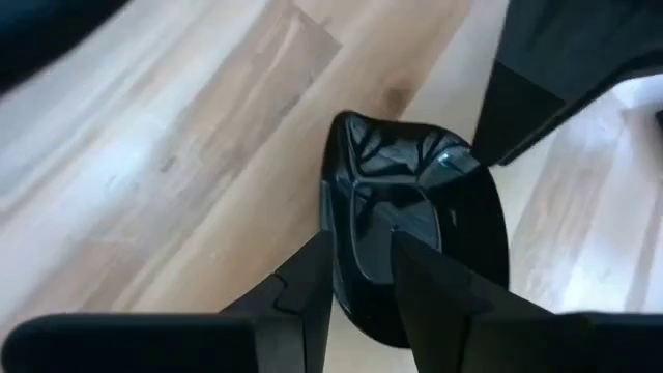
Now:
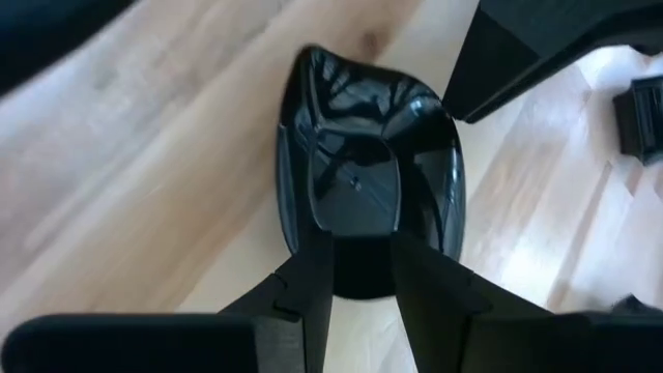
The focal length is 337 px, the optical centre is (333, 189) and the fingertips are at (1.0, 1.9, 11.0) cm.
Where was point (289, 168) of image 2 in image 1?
[332, 216]
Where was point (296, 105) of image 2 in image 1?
[335, 164]
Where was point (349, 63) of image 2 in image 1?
[379, 124]
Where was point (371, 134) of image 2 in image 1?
[406, 183]
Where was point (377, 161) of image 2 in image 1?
[413, 202]
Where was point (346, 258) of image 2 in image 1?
[385, 304]
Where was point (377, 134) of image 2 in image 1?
[412, 182]
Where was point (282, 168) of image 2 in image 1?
[325, 217]
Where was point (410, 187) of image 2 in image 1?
[448, 231]
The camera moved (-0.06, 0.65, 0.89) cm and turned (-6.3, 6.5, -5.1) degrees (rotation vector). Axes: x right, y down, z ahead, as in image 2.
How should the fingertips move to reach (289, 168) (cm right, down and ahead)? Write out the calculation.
In image 1: (332, 216)
Lens distortion: small
Corrected for the turn = (332, 216) rotated by (6.3, -6.5, 5.1) degrees = (293, 177)
Disparity in y = 177 − 168 = 9 px, too small to triangulate
Depth ≈ 11.4 cm
Right of the camera = (x − centre x) × depth / focal length = (289 − 333) × 11.4 / 337 = -1.5 cm
Down from the camera = (y − centre y) × depth / focal length = (168 − 189) × 11.4 / 337 = -0.7 cm
Offset = (right, down, depth) − fingertips = (-1.5, -0.7, 11.4) − (1.0, 1.9, 11.0) = (-2.5, -2.6, 0.4) cm
Would closing now pinch that exact spot? no
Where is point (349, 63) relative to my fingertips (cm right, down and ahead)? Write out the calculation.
In image 1: (379, 124)
Lens distortion: small
Corrected for the turn = (379, 124) rotated by (6.3, -6.5, 5.1) degrees = (349, 88)
Disparity in y = 88 − 63 = 25 px
Pixels from centre = 88 − 189 = -101 px
Depth = (focal length × move down − pixels from centre × move ahead) / disparity = (337 × 0.65 − (-101) × 0.89) / 25 = (219.05 − (-89.89)) / 25 = 308.94 / 25 = 12.4 cm
Right of the camera = (x − centre x) × depth / focal length = (349 − 333) × 12.4 / 337 = 0.6 cm
Down from the camera = (y − centre y) × depth / focal length = (63 − 189) × 12.4 / 337 = -4.6 cm
Offset = (right, down, depth) − fingertips = (0.6, -4.6, 12.4) − (1.0, 1.9, 11.0) = (-0.4, -6.5, 1.4) cm
Would closing now pinch that exact spot? no
